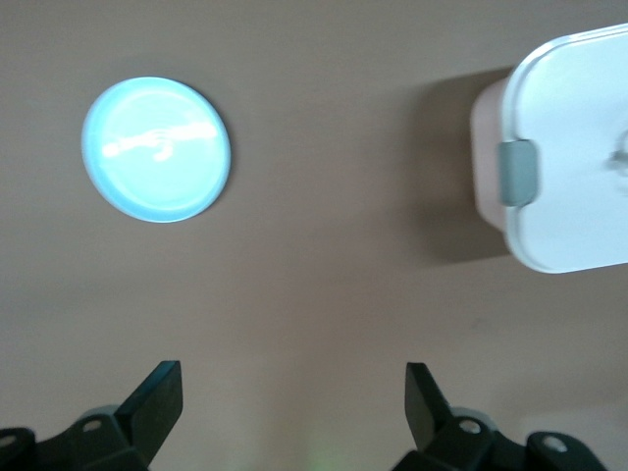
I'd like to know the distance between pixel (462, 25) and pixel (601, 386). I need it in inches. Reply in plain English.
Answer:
Roughly 24.2 inches.
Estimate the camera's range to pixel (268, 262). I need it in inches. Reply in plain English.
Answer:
Approximately 21.9 inches.
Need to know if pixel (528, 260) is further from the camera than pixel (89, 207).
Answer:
no
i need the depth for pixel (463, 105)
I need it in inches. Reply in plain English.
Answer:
It's 19.9 inches away.
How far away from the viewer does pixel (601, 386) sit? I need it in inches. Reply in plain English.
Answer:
It's roughly 24.9 inches from the lens.
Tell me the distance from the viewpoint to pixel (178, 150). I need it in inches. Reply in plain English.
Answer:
Looks like 19.9 inches.
